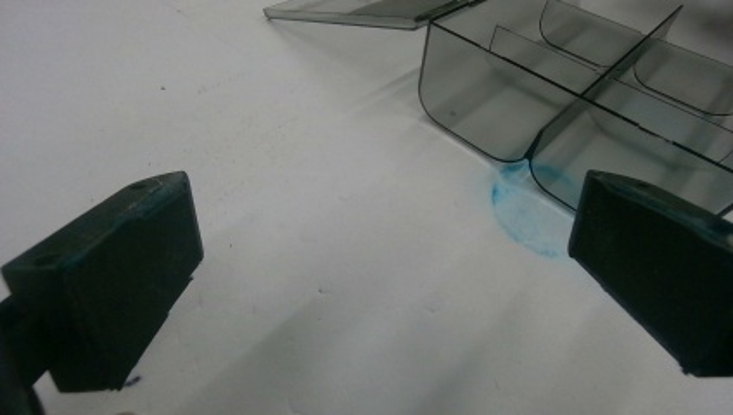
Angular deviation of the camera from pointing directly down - 38°
